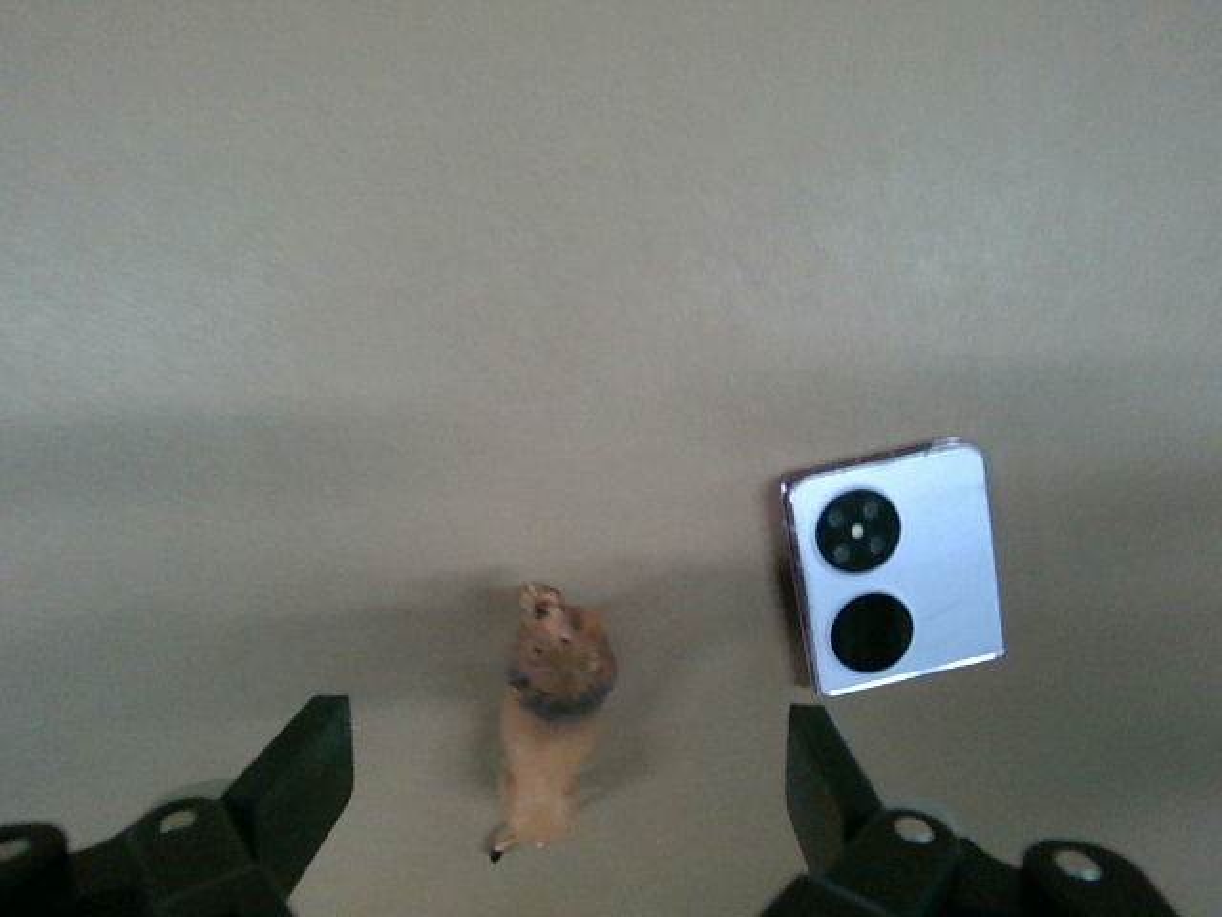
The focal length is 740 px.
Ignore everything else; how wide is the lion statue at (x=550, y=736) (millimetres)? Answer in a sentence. The physical width of the lion statue at (x=550, y=736) comes out to 30 millimetres.
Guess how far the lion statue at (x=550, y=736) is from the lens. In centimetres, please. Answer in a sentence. Seen from the camera, the lion statue at (x=550, y=736) lies at a depth of 22 centimetres.
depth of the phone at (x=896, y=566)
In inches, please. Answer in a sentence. Seen from the camera, the phone at (x=896, y=566) lies at a depth of 10 inches.
